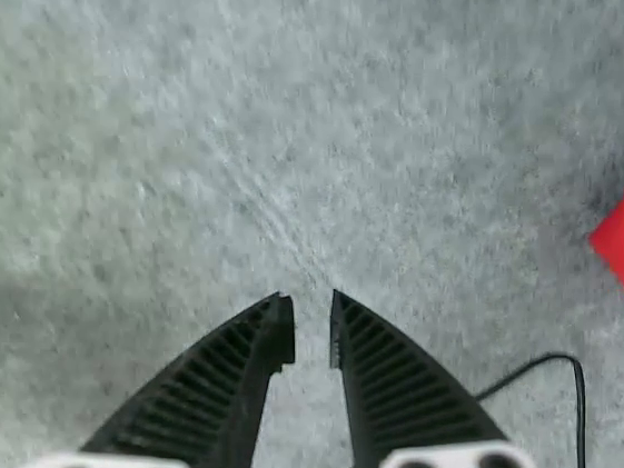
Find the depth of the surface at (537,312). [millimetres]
Depth: 253 millimeters.

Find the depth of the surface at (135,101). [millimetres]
Depth: 257 millimeters.

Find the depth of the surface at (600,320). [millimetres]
Depth: 249 millimeters.

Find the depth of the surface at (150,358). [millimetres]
Depth: 292 millimeters.

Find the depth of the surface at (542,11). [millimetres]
Depth: 221 millimeters.

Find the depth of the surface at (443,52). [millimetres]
Depth: 231 millimeters.

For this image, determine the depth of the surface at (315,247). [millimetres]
Estimated at 262 millimeters.

